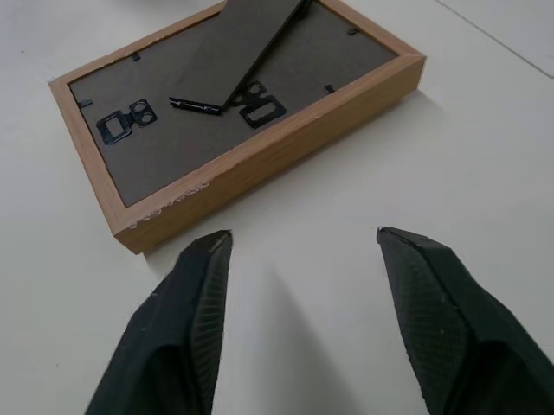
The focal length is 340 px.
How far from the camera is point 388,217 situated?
0.15 m

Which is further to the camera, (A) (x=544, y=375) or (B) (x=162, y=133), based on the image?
(B) (x=162, y=133)

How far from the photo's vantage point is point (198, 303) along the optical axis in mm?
65

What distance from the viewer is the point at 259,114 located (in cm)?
15.7

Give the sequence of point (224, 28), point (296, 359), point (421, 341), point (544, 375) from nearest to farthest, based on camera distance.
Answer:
point (544, 375) → point (421, 341) → point (296, 359) → point (224, 28)

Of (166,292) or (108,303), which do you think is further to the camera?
(108,303)

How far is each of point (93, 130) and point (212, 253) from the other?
0.410 feet

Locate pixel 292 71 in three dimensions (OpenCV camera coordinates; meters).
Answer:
(0.011, -0.068, 0.170)

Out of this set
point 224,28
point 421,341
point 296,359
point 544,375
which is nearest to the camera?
point 544,375

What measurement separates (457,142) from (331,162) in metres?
0.06

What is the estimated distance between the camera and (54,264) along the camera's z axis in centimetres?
15.6

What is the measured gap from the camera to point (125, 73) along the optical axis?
0.613ft

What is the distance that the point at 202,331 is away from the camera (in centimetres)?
6.6

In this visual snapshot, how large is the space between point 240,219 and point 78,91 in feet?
0.38

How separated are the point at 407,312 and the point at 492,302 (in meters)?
0.02

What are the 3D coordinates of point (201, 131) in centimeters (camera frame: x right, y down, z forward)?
(-3.2, -3.5, 15.7)

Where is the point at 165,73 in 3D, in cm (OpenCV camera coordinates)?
(-5.7, -7.3, 18.3)

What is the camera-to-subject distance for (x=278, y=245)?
5.73 inches

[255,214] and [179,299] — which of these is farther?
[255,214]

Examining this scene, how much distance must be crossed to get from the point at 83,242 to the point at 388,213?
0.14 meters

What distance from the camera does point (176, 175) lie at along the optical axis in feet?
0.47

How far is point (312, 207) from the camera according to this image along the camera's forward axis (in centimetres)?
15.3

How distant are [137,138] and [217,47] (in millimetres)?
67
